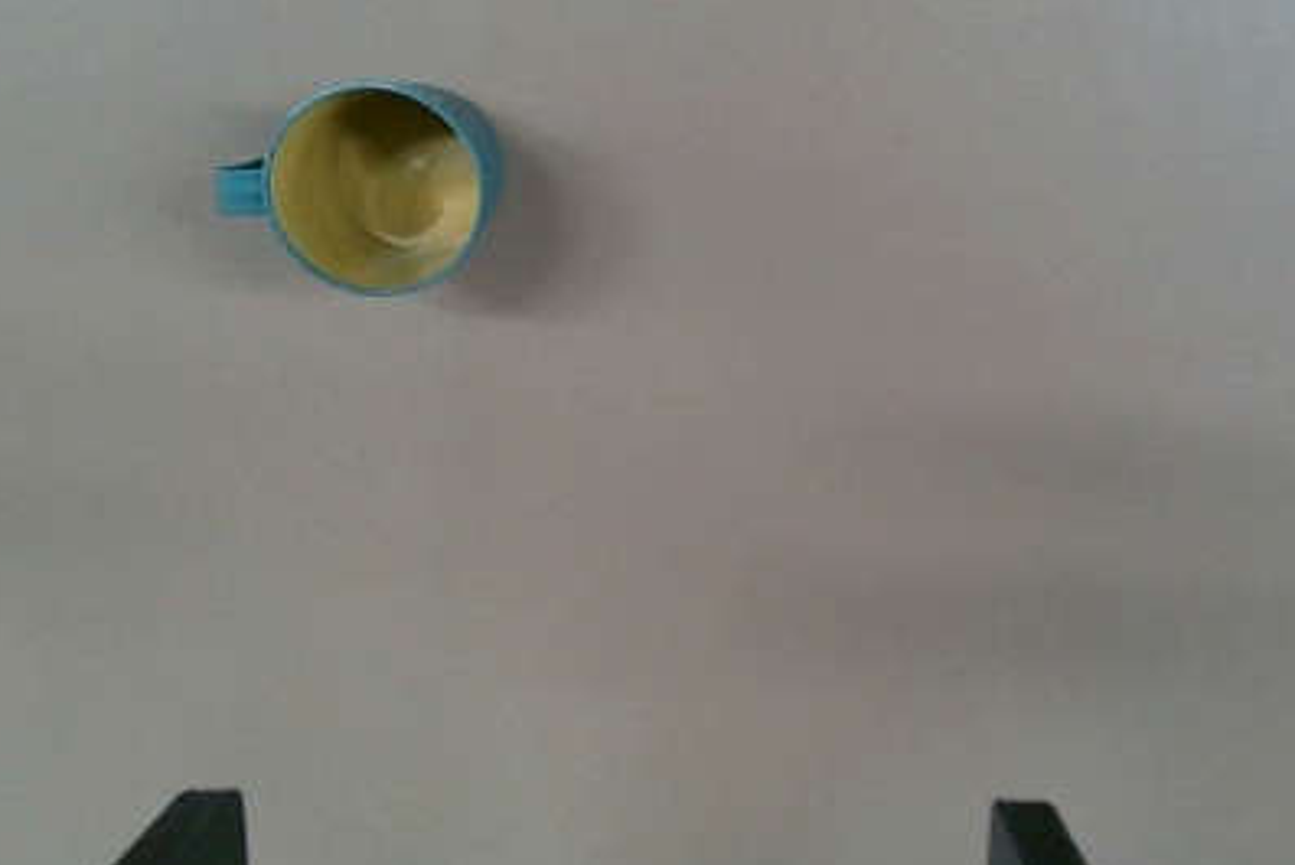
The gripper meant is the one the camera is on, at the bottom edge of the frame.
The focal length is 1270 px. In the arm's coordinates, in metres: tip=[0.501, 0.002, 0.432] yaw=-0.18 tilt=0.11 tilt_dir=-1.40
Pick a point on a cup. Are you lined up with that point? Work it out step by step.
Cup: at (373, 181)
Going straight down, the gripper lands at: (645, 297)
Gap right in the picture ≈ -0.120 m
Gap up in the picture ≈ 0.055 m
Picture right, in the arm's axes = (cos(yaw), sin(yaw)) = (cos(-0.18), sin(-0.18)) = (0.984, -0.179)
Picture up, in the arm's axes = (-sin(yaw), cos(yaw)) = (0.179, 0.984)
Move = gap right · picture right + gap up · picture up = -0.120 · (0.984, -0.179) + 0.055 · (0.179, 0.984) = (-0.108, 0.076) m
Goal = tip + move = (0.501, 0.002) + (-0.108, 0.076) = (0.393, 0.078) m
Length of the move = √((-0.108)² + 0.076²) = 0.132 m
Lined up (within 0.02 m)? 0.132 ≥ 0.02, so no
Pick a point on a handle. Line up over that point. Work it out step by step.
Handle: at (243, 197)
Going straight down, the gripper lands at: (645, 297)
Gap right in the picture ≈ -0.155 m
Gap up in the picture ≈ 0.055 m
Picture right, in the arm's axes = (cos(yaw), sin(yaw)) = (cos(-0.18), sin(-0.18)) = (0.984, -0.179)
Picture up, in the arm's axes = (-sin(yaw), cos(yaw)) = (0.179, 0.984)
Move = gap right · picture right + gap up · picture up = -0.155 · (0.984, -0.179) + 0.055 · (0.179, 0.984) = (-0.143, 0.082) m
Goal = tip + move = (0.501, 0.002) + (-0.143, 0.082) = (0.358, 0.084) m
Length of the move = √((-0.143)² + 0.082²) = 0.165 m
Lined up before the move (within 0.02 m)? 0.165 ≥ 0.02, so no
